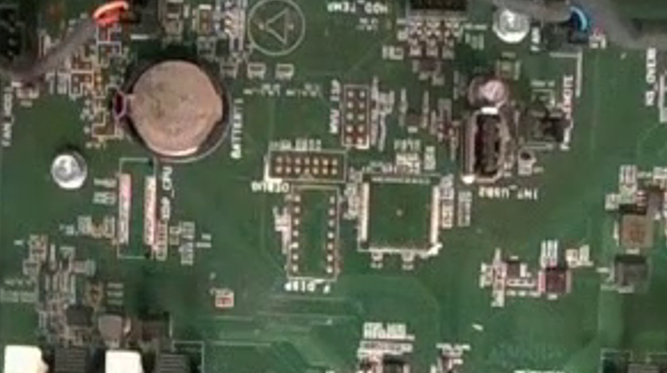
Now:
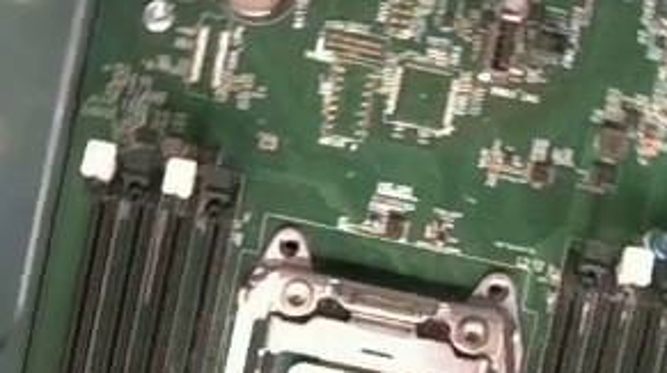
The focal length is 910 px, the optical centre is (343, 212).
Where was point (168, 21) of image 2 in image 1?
[82, 176]
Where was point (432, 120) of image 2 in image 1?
[415, 239]
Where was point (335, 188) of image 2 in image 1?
[314, 340]
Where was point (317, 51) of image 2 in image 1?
[264, 181]
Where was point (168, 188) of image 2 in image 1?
out of view
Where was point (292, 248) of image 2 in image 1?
out of view
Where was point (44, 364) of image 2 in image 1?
out of view
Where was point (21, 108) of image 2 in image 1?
out of view
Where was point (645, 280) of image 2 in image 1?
out of view
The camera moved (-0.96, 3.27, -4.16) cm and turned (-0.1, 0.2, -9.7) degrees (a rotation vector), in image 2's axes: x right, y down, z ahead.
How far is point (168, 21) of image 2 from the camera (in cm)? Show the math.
Match in image 1: (82, 176)
Lens distortion: small
With the camera's turn undone = (82, 176) rotated by (0.1, -0.2, 9.7) degrees = (88, 131)
Disparity in y = 131 − 21 = 110 px
Pixels from centre = 131 − 212 = -81 px
Depth = (focal length × move down − pixels from centre × move ahead) ÷ disparity = (910 × 3.27 − (-81) × (-4.16)) ÷ 110 = (2975.7 − 336.96) ÷ 110 = 2638.74 ÷ 110 = 24.0 cm
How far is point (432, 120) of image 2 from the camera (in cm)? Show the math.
Match in image 1: (415, 239)
Lens distortion: small
With the camera's turn undone = (415, 239) rotated by (0.1, -0.2, 9.7) degrees = (406, 249)
Disparity in y = 249 − 120 = 129 px
Pixels from centre = 249 − 212 = 37 px
Depth = (focal length × move down − pixels from centre × move ahead) ÷ disparity = (910 × 3.27 − 37 × (-4.16)) ÷ 129 = (2975.7 − (-153.92)) ÷ 129 = 3129.62 ÷ 129 = 24.3 cm
